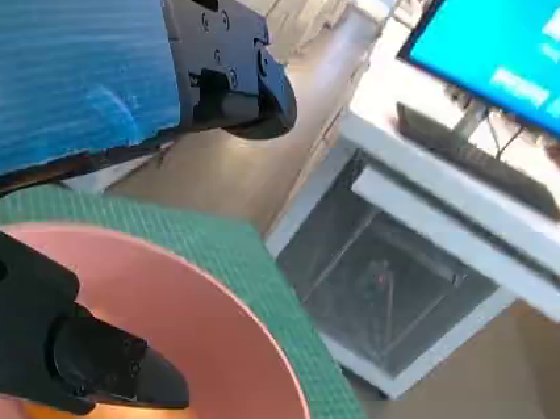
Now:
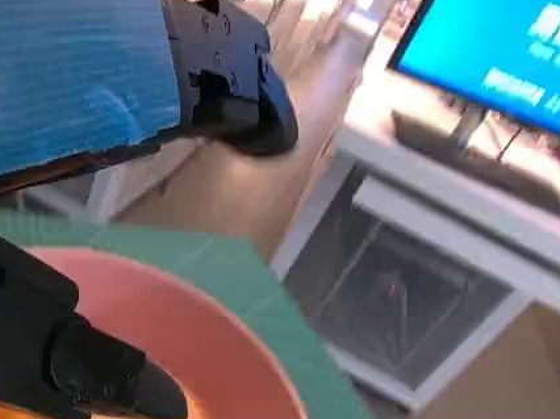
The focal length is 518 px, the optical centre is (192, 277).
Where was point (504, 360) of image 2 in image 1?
[482, 354]
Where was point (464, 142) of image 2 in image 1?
[465, 138]
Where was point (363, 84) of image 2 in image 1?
[370, 69]
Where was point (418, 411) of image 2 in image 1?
[397, 398]
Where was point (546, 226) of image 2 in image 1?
[536, 227]
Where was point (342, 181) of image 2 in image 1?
[342, 167]
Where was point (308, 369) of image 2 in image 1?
[301, 354]
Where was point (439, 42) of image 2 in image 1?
[451, 35]
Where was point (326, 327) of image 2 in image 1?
[313, 311]
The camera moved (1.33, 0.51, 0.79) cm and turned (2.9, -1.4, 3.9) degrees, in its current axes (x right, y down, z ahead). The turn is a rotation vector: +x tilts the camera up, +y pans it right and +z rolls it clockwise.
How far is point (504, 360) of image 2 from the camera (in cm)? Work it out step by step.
Match in image 1: (482, 354)
Lens distortion: small
With the camera's turn undone = (482, 354) rotated by (-2.9, 1.4, -3.9) degrees = (507, 361)
Parallax in x = 507 - 504 = 3 px, too small to triangulate
Depth by eye ≈ 203.7 cm
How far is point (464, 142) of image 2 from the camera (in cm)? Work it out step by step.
Match in image 1: (465, 138)
Lens distortion: small
With the camera's turn undone = (465, 138) rotated by (-2.9, 1.4, -3.9) degrees = (468, 146)
Parallax in x = 468 - 464 = 4 px, too small to triangulate
Depth by eye ≈ 115.7 cm
